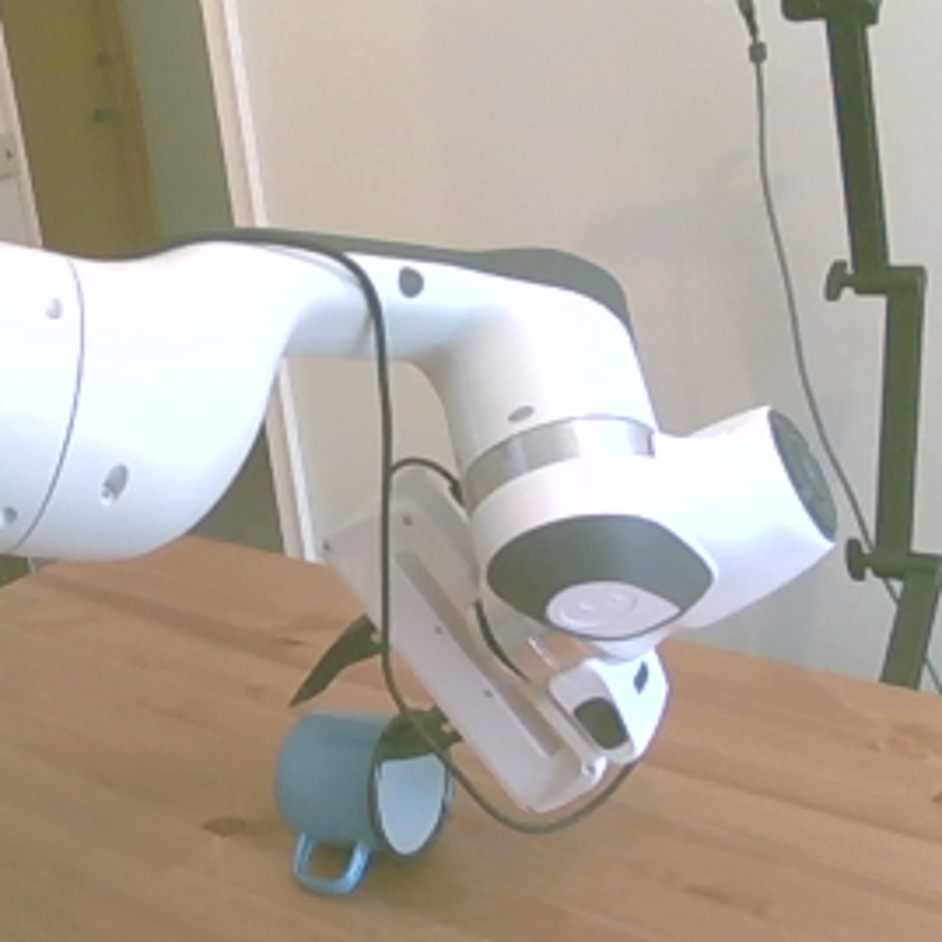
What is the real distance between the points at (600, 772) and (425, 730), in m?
0.11
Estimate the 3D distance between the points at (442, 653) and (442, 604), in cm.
2.9
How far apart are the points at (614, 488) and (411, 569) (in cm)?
19.2
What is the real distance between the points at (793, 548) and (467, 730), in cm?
23.1
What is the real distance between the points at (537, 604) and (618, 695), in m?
0.14
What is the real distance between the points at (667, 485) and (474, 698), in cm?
21.8
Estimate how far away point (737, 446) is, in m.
0.62
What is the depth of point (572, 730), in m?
0.72
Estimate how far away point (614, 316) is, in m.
0.65
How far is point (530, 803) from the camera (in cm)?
76.6
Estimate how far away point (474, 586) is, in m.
0.73
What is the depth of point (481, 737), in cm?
76.5
